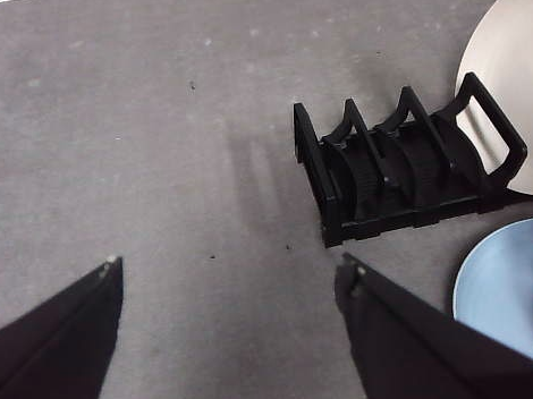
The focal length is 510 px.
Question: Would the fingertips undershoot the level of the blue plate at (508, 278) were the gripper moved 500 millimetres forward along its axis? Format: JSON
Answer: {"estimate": false}

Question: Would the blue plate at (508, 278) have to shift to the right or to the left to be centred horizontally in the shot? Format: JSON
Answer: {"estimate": "left"}

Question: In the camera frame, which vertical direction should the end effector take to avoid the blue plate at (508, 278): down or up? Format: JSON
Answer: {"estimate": "up"}

